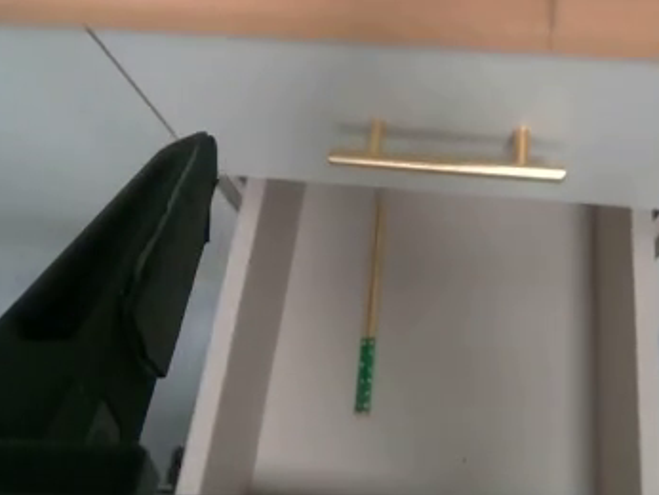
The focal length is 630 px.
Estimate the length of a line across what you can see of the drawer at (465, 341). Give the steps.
Real size: about 34.6 cm
Edge pixels: (212, 338), (658, 344)
Size in pixels = sqrt((658 - 212)^2 + (344 - 338)^2) = 446 px
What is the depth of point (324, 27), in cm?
28.9
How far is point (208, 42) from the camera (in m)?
0.301
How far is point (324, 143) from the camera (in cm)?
38.0
